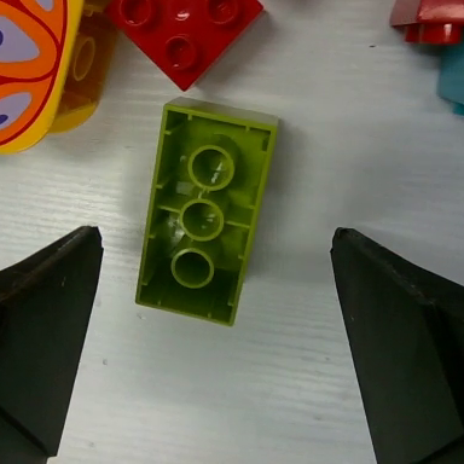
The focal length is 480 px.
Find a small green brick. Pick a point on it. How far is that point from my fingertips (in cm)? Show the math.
Where the fingertips would meet: at (214, 238), depth ~ 14.9 cm
Small green brick: at (214, 152), depth ~ 13.8 cm
Forward = object depth - fingertip depth = 13.8 - 14.9 = -1.1 cm
Right of the fingertips ~ 0.0 cm
Down from the fingertips ~ -2.6 cm
Total distance = sqrt(forward**2 + right**2 + down**2) = sqrt((-1.1)**2 + 0.0**2 + (-2.6)**2) = 2.8 cm
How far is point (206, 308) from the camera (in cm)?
14.5
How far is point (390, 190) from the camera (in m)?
0.15
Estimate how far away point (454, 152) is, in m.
0.14
